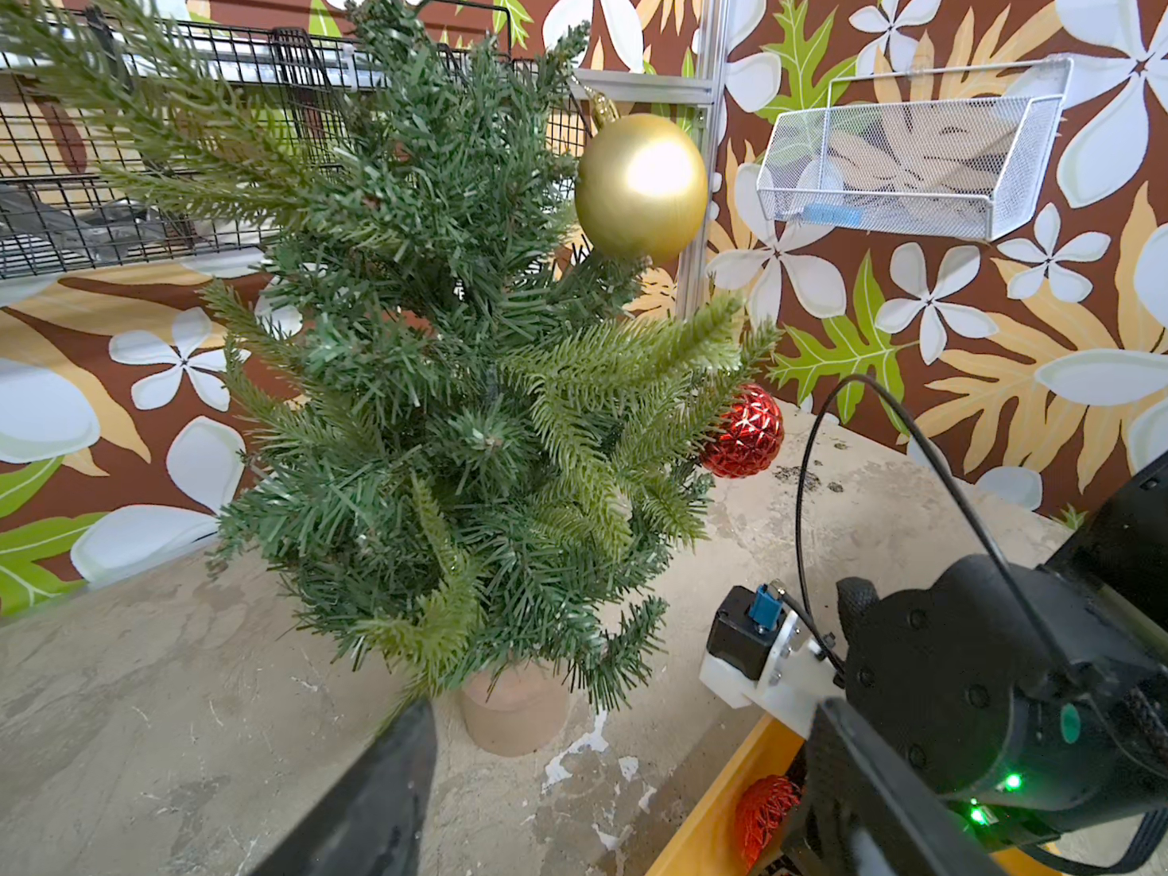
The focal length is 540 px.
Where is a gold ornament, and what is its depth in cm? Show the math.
Pixel: (642, 180)
Edge pixels: (579, 169), (708, 189)
Size in pixels = sqrt((708 - 579)^2 + (189 - 169)^2) = 131 px
True size ≈ 5.3 cm
Distance = focal length * true size / size in pixels = 540 * 5.3 / 131 = 21.8 cm
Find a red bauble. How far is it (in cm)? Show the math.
Pixel: (743, 448)
Edge pixels: (727, 477), (771, 397)
Size in pixels = sqrt((771 - 727)^2 + (477 - 397)^2) = 91 px
True size ≈ 5.0 cm
Distance = focal length * true size / size in pixels = 540 * 5.0 / 91 = 29.7 cm
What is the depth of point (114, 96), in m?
0.142
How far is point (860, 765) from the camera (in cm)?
7.8
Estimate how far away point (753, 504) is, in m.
0.610
